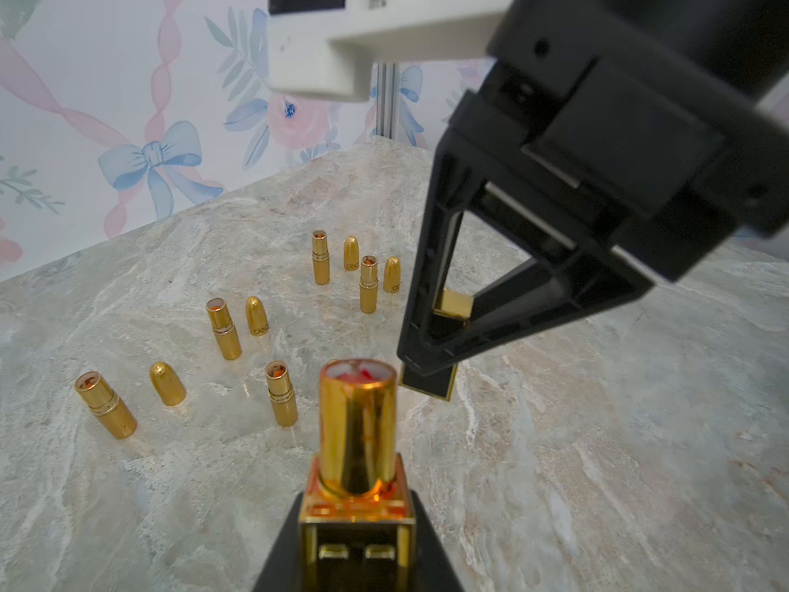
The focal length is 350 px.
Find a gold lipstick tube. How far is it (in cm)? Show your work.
Location: (321, 256)
Opposite edges: (319, 230), (322, 284)
Size in the image = √((322 − 319)² + (284 − 230)²) = 54 px
Real size ≈ 6.0 cm
Depth = focal length × real size ÷ size in the image = 350 × 6.0 ÷ 54 = 38.9 cm
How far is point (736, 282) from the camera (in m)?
0.412
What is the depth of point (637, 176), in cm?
6.7
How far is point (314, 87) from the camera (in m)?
0.113
